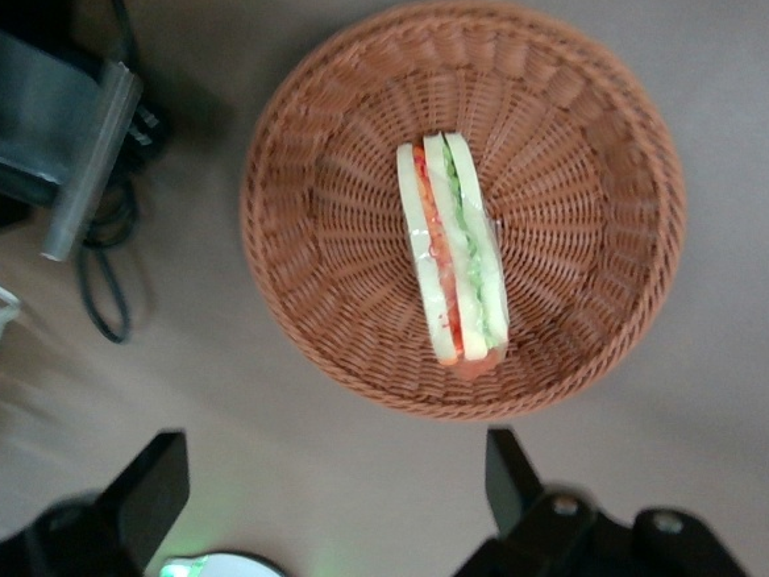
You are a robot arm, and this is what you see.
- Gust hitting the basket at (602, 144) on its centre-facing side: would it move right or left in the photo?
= right
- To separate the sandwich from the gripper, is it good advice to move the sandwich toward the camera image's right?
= yes
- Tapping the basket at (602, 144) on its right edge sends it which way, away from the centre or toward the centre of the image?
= toward the centre
